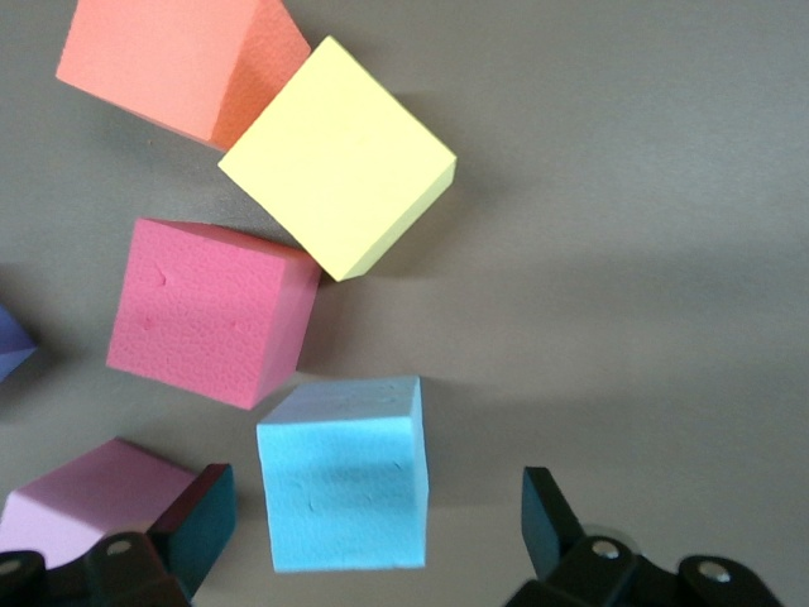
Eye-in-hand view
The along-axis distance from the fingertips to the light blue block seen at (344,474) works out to 18 mm.
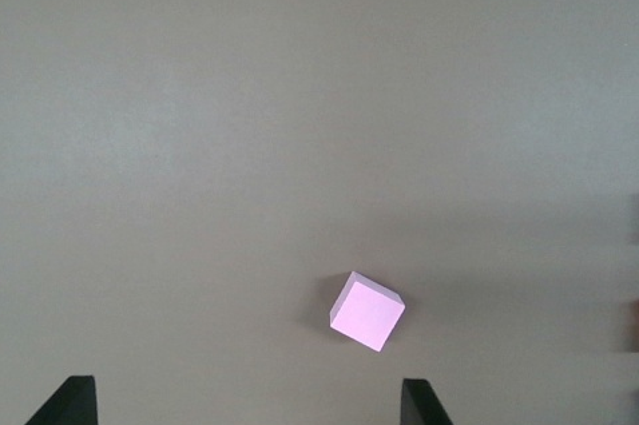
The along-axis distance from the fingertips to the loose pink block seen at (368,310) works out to 409 mm.
